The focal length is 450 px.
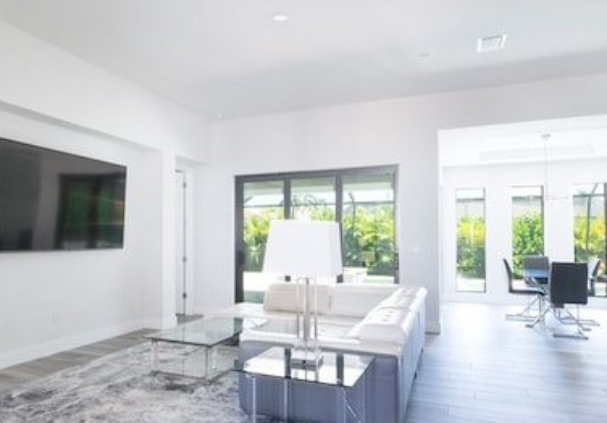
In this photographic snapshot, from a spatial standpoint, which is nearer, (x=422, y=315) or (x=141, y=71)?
(x=422, y=315)

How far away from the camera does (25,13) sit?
3.76 metres

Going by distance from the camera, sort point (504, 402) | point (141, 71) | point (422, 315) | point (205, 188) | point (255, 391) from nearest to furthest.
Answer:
point (255, 391)
point (504, 402)
point (422, 315)
point (141, 71)
point (205, 188)

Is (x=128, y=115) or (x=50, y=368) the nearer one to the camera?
(x=50, y=368)

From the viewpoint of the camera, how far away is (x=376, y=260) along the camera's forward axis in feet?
22.1

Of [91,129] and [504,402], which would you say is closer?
[504,402]

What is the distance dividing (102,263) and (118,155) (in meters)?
1.46

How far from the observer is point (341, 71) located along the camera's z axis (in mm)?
5508

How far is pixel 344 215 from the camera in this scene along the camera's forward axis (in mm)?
6930

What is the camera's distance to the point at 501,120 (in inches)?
247

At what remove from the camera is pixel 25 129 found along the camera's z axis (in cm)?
438

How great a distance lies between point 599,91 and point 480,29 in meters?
2.35

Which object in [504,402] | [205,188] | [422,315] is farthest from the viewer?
[205,188]

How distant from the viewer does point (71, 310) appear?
494 centimetres

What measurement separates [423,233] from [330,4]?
11.6 ft

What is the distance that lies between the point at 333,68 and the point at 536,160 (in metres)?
6.01

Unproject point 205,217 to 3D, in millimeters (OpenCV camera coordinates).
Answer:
(-1690, 106, 7507)

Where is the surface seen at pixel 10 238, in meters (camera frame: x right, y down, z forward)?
(-2.87, 0.26, 4.08)

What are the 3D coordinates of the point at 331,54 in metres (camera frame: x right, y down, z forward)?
(0.26, -1.66, 4.97)

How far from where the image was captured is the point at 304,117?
23.4ft

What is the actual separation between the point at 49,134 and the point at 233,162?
3167mm

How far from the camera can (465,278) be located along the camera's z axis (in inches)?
399

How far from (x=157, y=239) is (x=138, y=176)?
0.95 m
